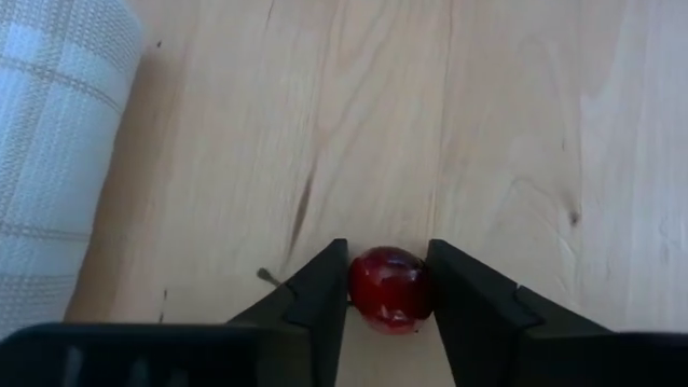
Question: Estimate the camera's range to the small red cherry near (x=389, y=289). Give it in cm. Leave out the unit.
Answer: 8.6

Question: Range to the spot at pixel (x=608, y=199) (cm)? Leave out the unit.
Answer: 10.9

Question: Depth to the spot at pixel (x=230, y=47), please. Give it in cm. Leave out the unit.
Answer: 11.8

